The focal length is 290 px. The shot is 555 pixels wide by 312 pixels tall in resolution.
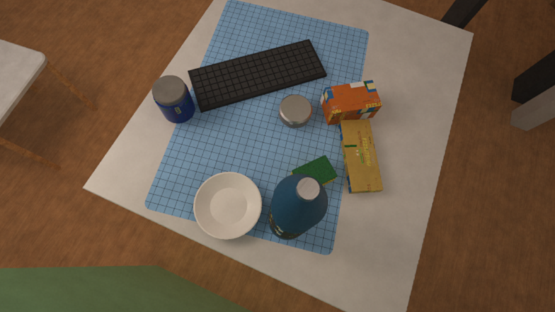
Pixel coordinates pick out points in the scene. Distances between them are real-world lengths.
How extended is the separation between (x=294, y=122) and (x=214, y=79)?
24.7 cm

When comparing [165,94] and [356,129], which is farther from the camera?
[356,129]

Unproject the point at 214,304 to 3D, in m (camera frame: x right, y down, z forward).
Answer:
(-0.249, 0.586, 1.162)

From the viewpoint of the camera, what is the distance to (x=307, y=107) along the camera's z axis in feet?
2.452

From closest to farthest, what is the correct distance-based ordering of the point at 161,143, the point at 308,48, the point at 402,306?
the point at 402,306
the point at 161,143
the point at 308,48

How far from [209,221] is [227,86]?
0.354 meters

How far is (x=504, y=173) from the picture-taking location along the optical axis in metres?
1.719

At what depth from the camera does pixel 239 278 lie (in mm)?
1440

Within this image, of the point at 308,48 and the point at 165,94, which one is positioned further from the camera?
the point at 308,48

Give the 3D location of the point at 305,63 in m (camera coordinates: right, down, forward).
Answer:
(0.079, -0.258, 0.815)

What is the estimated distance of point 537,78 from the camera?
1.729 metres

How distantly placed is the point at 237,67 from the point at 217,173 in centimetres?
30.5

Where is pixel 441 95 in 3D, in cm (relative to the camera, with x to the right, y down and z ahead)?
(46.1, -17.1, 82.6)

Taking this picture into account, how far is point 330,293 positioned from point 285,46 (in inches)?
25.31

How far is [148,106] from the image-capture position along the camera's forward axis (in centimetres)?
76.1

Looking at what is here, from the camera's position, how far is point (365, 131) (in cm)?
74.6

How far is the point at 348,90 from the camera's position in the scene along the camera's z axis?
735 mm

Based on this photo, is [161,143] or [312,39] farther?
[312,39]

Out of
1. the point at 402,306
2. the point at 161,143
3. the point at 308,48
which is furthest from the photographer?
the point at 308,48

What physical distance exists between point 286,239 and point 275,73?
0.435 metres

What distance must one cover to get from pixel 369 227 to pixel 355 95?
320 mm

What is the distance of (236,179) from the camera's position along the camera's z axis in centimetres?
69.1

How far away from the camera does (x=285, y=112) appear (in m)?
0.738
